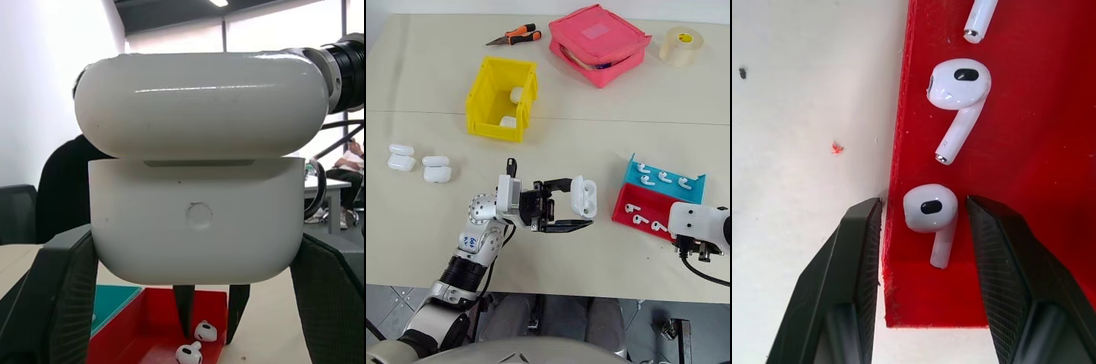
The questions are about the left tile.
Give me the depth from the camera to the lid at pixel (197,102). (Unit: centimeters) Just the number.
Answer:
7.0
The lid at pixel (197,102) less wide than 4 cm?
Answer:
yes
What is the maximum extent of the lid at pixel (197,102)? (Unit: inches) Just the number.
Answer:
2.0
